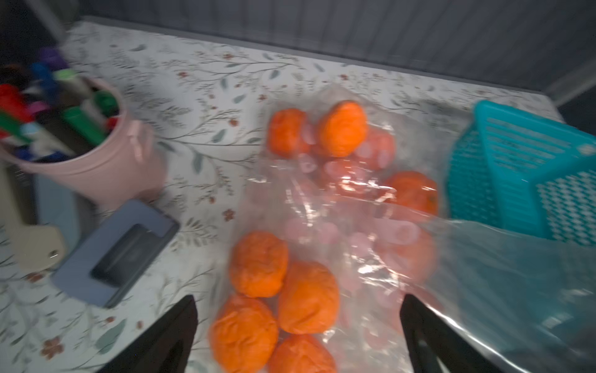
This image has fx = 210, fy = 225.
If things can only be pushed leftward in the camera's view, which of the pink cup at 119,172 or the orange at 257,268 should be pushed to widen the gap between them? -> the pink cup
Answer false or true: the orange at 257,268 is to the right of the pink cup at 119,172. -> true
